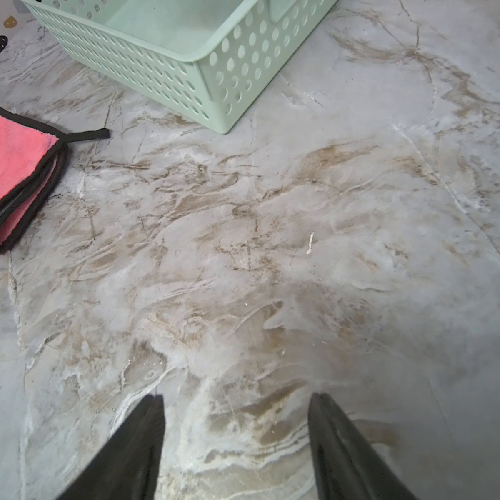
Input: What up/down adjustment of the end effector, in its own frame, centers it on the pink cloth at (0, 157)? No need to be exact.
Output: In gripper coordinates, the vertical correction needed to align with the pink cloth at (0, 157) is 3 centimeters up.
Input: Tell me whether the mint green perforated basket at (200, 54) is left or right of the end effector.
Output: That's left.
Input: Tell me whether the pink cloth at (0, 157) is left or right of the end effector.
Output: That's left.
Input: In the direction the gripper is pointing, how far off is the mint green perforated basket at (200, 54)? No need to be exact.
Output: Looks like 17 centimeters.
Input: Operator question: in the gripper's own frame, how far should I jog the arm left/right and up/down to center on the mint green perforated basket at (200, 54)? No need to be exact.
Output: You'd move 3 centimeters to the left and 11 centimeters up.
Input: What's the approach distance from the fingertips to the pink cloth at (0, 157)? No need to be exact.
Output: Approx. 27 centimeters.
